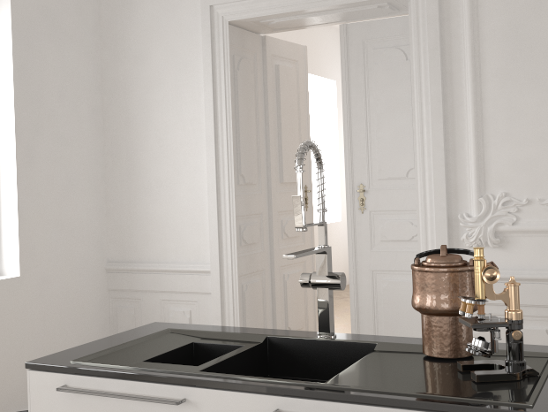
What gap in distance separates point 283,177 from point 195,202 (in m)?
0.82

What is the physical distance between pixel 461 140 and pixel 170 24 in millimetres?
2122

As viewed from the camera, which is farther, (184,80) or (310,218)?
(310,218)

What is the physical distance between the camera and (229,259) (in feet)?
16.9

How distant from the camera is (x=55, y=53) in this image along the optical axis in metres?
5.09

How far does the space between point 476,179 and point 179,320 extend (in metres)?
2.19

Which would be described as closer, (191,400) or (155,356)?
(191,400)

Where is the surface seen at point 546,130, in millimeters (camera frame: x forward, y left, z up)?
(4291, -1473, 411)

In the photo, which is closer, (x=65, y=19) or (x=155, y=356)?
(x=155, y=356)

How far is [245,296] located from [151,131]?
4.30 feet

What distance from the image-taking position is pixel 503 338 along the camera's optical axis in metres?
4.42

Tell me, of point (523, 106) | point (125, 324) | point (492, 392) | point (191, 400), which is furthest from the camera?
point (125, 324)

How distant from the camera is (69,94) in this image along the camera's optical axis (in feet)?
17.1

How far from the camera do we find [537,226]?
170 inches

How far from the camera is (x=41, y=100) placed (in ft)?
16.3

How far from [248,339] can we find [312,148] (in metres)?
0.60

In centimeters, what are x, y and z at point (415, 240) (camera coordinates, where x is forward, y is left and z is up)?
(520, -93, -23)

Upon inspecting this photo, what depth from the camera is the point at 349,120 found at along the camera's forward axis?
17.5 feet

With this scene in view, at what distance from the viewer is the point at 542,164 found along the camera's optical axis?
14.1ft

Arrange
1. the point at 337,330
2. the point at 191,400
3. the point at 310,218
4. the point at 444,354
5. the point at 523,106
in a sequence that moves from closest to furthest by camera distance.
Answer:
the point at 191,400 → the point at 444,354 → the point at 523,106 → the point at 310,218 → the point at 337,330

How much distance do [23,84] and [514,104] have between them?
2.94 m

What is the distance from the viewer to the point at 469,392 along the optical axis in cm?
170

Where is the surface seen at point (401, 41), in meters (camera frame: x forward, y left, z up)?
(5.19, -0.84, 1.09)
